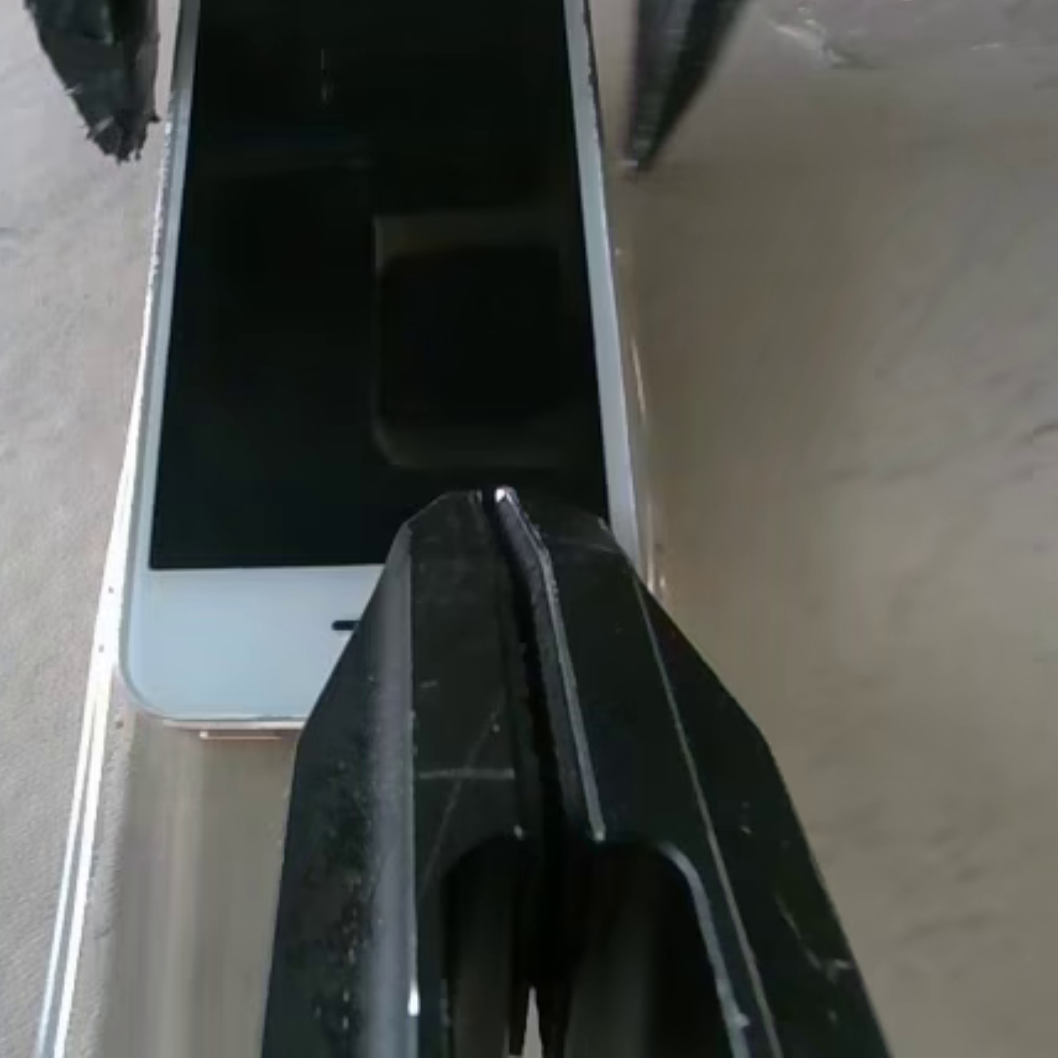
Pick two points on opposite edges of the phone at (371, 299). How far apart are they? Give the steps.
Actual size: about 5.4 cm
Endpoints: (146, 311), (613, 288)
Size in pixels = sqrt((613 - 146)^2 + (311 - 288)^2) = 468 px
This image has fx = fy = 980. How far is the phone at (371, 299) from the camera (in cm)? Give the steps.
Distance = focal length * actual size / size in pixels = 980 * 5.4 / 468 = 11.3 cm
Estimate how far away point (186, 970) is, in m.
0.093
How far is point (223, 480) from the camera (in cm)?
10.5
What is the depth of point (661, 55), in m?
0.119
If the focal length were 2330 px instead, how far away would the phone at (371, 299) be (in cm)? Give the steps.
Distance = focal length * actual size / size in pixels = 2330 * 5.4 / 468 = 26.9 cm
